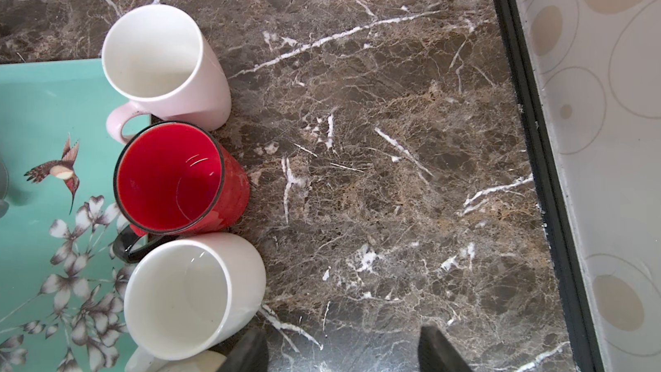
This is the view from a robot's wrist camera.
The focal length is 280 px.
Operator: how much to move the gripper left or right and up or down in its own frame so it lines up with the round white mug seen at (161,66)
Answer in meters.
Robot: left 0.174 m / up 0.065 m
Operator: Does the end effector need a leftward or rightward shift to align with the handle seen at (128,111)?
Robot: left
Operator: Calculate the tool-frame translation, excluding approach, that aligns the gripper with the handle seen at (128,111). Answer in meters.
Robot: left 0.181 m / up 0.037 m
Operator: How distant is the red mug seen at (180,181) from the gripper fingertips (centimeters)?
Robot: about 26.1 cm
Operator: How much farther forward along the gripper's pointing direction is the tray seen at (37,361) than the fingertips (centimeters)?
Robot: about 10.5 cm
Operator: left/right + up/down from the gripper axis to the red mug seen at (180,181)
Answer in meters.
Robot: left 0.170 m / down 0.037 m
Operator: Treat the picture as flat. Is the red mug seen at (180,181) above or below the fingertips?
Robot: above
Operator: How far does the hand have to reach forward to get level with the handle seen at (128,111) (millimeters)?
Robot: about 168 mm
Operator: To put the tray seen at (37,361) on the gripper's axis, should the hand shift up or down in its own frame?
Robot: down
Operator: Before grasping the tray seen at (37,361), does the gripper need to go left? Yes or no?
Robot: yes
